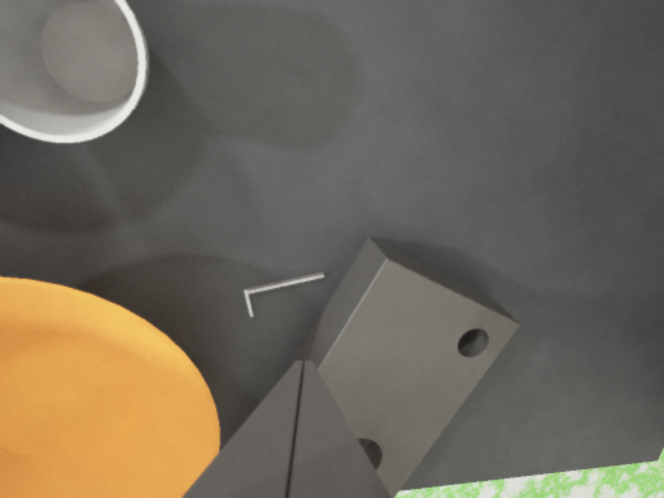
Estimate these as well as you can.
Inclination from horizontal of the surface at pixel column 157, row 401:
41°
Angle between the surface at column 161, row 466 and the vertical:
49°
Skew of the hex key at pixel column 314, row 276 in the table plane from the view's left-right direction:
8°
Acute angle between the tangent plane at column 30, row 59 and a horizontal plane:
79°
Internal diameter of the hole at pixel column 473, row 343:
1.6 cm
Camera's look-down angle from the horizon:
65°
